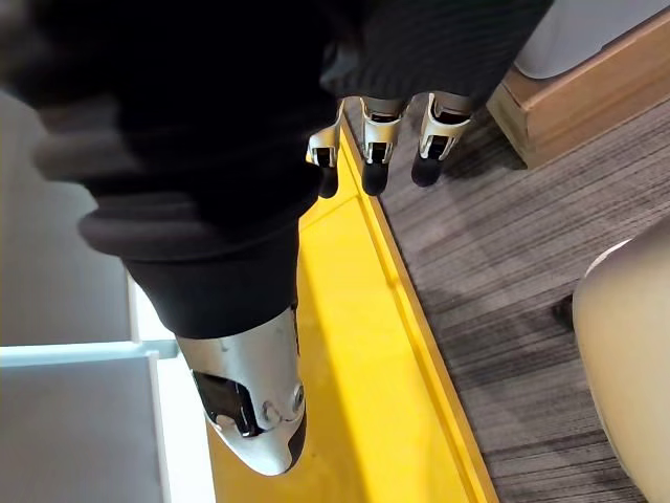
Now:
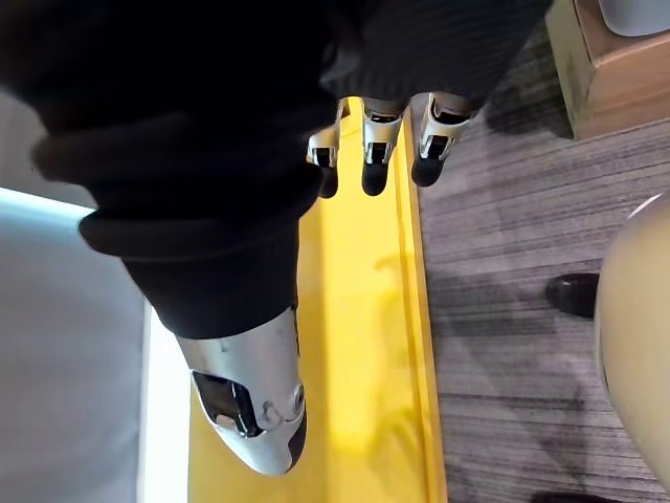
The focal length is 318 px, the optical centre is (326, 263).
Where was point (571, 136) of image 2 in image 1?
[524, 167]
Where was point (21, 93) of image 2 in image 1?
on the gripper
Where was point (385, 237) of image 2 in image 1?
[382, 305]
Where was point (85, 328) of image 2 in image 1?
[94, 471]
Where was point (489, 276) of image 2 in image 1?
[495, 313]
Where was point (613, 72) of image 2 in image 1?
[544, 109]
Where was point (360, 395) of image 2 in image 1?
[404, 485]
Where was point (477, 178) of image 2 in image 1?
[452, 223]
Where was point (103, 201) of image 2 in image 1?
on the gripper
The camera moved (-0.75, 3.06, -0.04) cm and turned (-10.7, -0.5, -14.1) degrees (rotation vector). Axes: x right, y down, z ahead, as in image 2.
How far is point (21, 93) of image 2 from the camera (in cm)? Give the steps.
Match in image 1: it moves with the camera, so can't triangulate
Depth by eye ≈ 3.9 cm
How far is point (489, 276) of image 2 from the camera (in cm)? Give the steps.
Match in image 1: (495, 313)
Lens distortion: small
Without the rotation = (495, 313) rotated by (10.7, 0.5, 14.1) degrees = (485, 293)
Disparity in y = 293 - 276 = 17 px
Pixels from centre = 293 - 263 = 30 px
Depth = (focal length · move down - pixels from centre · move ahead) / disparity = (318 · 3.06 - 30 · (-0.04)) / 17 = (973.08 - (-1.2)) / 17 = 974.28 / 17 = 57.3 cm
